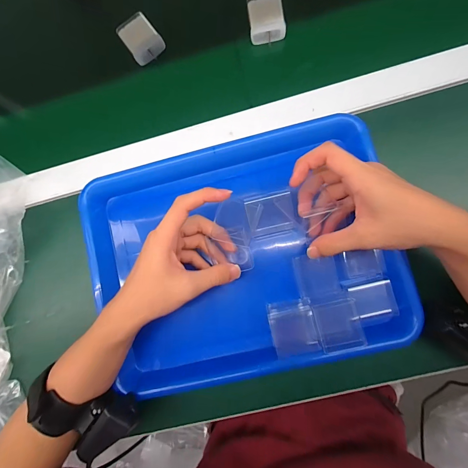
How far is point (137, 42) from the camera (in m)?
0.346
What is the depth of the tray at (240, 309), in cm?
30.7
